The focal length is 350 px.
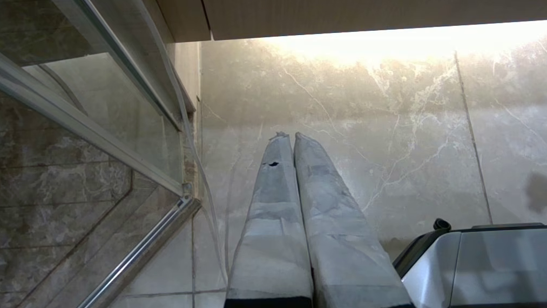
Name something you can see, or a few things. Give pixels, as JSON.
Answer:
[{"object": "glass shower door", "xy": [77, 105]}]

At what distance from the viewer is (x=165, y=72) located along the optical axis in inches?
20.24

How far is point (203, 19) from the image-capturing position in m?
0.49

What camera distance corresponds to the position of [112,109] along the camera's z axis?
37.1 cm

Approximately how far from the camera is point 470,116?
0.73 metres

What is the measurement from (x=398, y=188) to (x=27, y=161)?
72.4 cm

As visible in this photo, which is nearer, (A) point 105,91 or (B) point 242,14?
(A) point 105,91

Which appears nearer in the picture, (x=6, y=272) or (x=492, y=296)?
(x=492, y=296)

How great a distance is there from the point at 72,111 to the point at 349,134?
53.5 centimetres

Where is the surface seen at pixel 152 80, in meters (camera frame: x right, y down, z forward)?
(-0.179, -0.107, 0.502)

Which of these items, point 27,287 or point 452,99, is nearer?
point 27,287

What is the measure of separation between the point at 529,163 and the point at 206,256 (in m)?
0.66

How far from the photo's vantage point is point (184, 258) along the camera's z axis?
0.63 m

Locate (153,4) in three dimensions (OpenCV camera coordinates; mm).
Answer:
(-154, -191, 440)

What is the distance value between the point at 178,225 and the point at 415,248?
0.41m

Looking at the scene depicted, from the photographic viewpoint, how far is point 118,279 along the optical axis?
0.59 meters

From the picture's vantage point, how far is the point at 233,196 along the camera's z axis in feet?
2.19

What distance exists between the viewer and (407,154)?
70.4 cm
